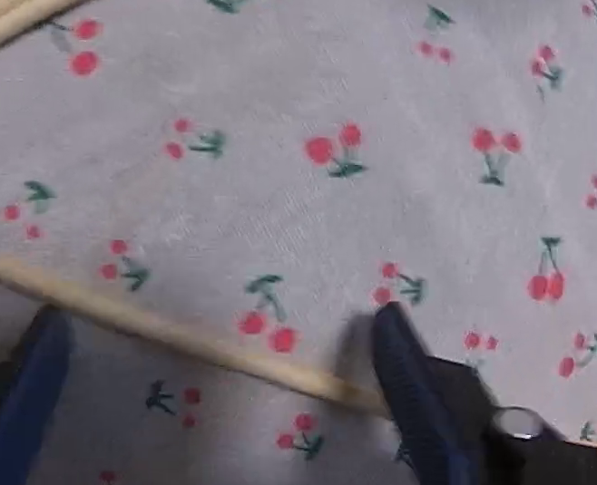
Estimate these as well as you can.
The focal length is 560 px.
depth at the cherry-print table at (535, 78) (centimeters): 14.5
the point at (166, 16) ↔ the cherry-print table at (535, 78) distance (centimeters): 10.4
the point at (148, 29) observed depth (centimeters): 12.5
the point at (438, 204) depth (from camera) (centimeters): 14.2
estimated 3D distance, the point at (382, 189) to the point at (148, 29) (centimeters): 7.1
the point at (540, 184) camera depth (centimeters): 14.7
